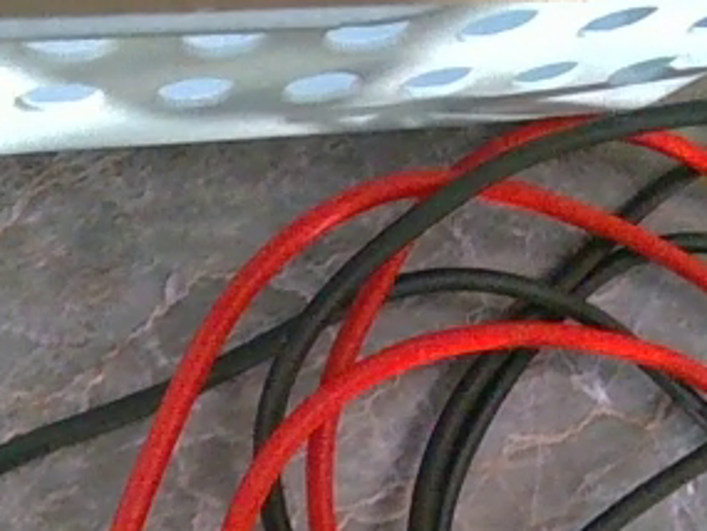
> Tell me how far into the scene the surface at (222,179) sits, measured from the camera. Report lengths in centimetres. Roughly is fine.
13
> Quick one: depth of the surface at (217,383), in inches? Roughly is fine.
5
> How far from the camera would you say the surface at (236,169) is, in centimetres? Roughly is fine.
13
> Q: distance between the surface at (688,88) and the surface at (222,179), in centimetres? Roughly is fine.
8
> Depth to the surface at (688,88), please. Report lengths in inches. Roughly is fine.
6
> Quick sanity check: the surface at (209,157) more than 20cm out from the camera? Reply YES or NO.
NO.
